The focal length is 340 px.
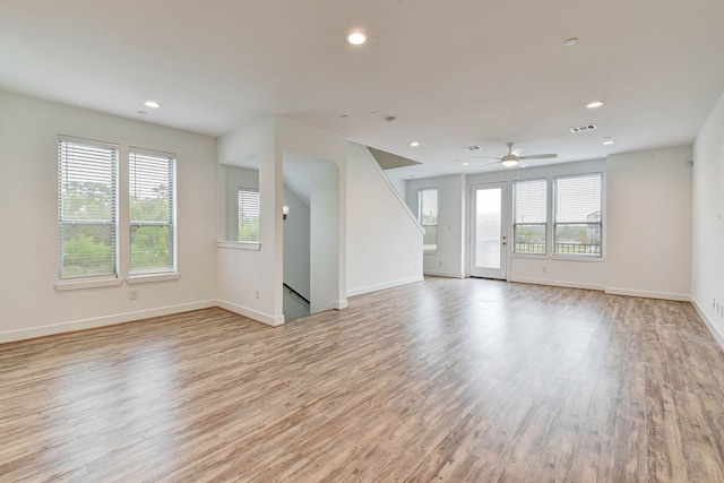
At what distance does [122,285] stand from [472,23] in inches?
201

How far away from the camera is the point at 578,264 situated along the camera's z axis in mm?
7422

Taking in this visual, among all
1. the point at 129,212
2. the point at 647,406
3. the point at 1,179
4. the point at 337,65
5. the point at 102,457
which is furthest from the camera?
the point at 129,212

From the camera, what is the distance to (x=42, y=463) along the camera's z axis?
6.06ft

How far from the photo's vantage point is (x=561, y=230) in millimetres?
7680

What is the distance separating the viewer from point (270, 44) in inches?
108

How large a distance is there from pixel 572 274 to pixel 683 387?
5191 mm

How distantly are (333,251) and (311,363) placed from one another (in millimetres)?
2434

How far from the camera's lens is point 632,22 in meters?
2.40

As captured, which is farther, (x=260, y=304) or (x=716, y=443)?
(x=260, y=304)

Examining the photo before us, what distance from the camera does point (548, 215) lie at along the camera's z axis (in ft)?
25.7

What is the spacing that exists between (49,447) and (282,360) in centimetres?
171

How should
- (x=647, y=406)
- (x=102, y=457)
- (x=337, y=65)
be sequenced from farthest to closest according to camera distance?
(x=337, y=65)
(x=647, y=406)
(x=102, y=457)

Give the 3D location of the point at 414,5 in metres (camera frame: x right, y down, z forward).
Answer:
(0.35, -1.57, 2.23)

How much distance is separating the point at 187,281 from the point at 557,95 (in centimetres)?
559

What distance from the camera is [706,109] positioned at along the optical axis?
4121 millimetres

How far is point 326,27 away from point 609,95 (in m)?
3.23

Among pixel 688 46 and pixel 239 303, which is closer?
pixel 688 46

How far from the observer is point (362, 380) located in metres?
2.88

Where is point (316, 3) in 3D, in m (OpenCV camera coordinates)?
(-0.30, -1.58, 2.23)

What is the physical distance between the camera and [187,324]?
4.57 metres

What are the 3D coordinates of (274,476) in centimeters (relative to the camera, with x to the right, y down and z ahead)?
(-45, 122, 174)

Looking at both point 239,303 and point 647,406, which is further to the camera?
point 239,303
